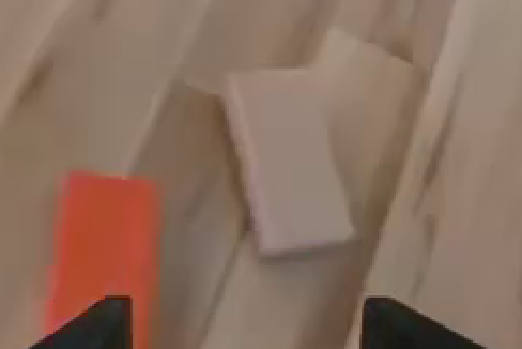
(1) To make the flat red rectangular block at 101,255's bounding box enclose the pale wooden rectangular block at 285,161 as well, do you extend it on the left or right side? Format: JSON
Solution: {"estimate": "right"}
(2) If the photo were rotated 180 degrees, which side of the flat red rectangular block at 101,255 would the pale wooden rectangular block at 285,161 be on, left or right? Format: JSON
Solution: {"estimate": "left"}
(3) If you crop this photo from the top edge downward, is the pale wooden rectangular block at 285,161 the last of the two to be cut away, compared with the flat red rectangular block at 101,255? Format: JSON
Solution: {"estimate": "no"}
